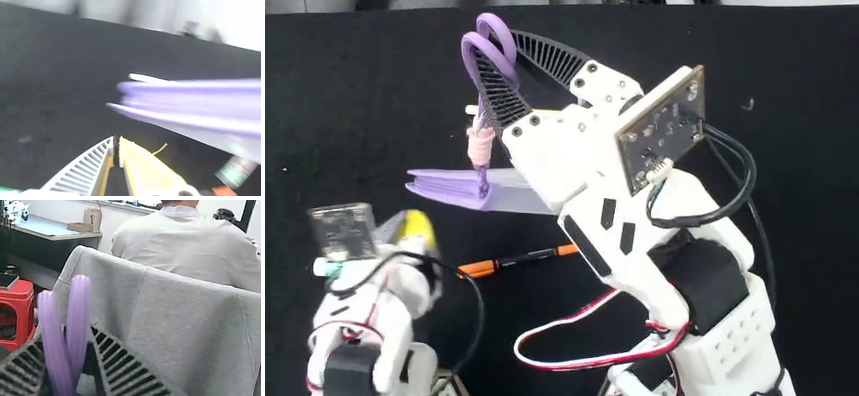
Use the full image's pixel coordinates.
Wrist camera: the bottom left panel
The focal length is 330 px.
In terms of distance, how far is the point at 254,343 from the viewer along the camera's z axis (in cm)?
63.0

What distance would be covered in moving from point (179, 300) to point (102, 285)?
17.9 cm

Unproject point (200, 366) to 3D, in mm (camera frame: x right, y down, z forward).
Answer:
(138, 134, 680)

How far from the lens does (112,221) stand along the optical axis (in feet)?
7.799

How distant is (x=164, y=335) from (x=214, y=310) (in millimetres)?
113

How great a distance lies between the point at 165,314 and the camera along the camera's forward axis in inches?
26.57

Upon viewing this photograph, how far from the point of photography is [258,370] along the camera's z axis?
2.073ft

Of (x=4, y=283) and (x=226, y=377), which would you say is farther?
(x=4, y=283)

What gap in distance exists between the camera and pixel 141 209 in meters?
2.244

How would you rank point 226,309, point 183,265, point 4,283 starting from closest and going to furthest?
1. point 226,309
2. point 183,265
3. point 4,283

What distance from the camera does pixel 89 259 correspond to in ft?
2.383

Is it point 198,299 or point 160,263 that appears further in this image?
point 160,263

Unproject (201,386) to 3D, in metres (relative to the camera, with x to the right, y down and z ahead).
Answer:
(0.141, 0.176, 0.693)

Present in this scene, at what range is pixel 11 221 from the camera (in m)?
2.090

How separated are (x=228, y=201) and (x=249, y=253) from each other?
123.6 cm

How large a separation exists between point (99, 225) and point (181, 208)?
5.195ft

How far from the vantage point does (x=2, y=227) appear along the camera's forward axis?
2016mm

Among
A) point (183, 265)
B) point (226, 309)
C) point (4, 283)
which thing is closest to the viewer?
point (226, 309)

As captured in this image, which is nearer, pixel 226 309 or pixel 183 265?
pixel 226 309

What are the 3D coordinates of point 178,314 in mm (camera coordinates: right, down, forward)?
(94, 31, 663)

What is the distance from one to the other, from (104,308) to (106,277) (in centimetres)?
7.2

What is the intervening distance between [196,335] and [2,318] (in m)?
1.452

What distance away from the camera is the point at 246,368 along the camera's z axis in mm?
639
